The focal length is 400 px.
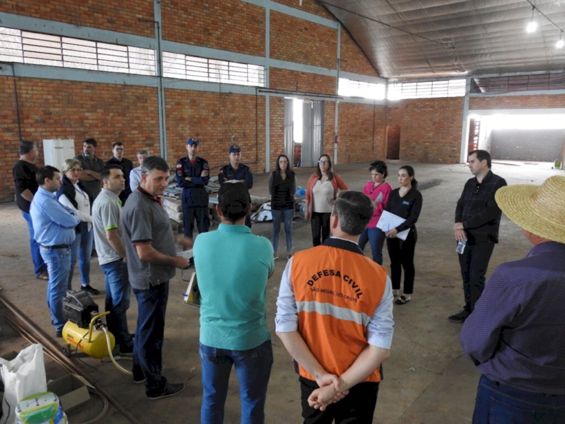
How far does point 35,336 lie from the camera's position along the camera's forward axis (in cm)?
354

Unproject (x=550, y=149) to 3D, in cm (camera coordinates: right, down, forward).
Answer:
(1342, -310, 2011)

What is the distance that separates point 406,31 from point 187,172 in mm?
12837

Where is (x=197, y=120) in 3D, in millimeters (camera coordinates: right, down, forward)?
(-2580, -2799, 12250)

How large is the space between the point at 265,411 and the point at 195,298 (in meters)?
1.01

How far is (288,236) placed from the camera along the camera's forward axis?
225 inches

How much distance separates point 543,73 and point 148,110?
1540 cm

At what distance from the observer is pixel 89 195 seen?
5.90m

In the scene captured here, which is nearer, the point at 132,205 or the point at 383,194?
the point at 132,205

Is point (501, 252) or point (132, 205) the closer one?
point (132, 205)

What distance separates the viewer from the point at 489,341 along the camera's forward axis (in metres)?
1.49

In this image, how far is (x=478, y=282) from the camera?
367 centimetres

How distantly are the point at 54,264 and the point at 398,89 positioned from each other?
19126 millimetres

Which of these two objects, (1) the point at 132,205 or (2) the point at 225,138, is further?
(2) the point at 225,138

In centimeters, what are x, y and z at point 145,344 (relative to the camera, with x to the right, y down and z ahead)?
(-89, 86, 261)

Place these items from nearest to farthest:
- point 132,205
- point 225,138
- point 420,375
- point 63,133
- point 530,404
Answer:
point 530,404 → point 132,205 → point 420,375 → point 63,133 → point 225,138

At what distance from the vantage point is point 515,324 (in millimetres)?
1435

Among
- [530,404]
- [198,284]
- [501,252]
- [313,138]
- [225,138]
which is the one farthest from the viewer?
[313,138]

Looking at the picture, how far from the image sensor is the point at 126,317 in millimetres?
3650

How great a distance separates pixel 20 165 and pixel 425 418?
4.92 m

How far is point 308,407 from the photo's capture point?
174 cm

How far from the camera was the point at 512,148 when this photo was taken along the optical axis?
2116 centimetres

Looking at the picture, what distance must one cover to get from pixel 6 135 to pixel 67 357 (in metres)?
7.59
